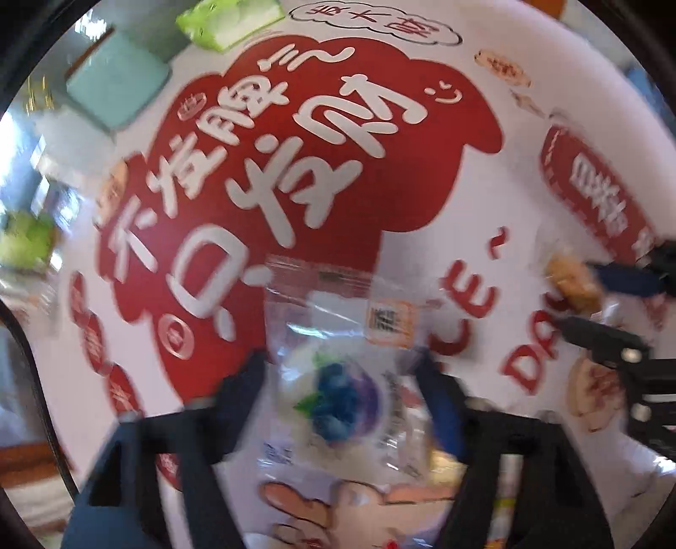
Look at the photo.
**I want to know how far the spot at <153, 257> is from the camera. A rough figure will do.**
15 cm.

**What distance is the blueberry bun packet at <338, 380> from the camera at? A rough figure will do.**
Roughly 9 cm from the viewpoint.

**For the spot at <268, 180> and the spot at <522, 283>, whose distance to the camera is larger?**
The spot at <268, 180> sits farther back.

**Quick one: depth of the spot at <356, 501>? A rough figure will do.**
The depth is 11 cm.

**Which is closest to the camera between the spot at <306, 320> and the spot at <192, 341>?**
The spot at <306, 320>, by the look of it.

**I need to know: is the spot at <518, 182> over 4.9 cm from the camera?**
yes

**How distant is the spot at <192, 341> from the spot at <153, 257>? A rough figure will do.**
roughly 7 cm

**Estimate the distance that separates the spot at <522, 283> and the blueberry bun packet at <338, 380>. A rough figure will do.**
It's about 11 cm.

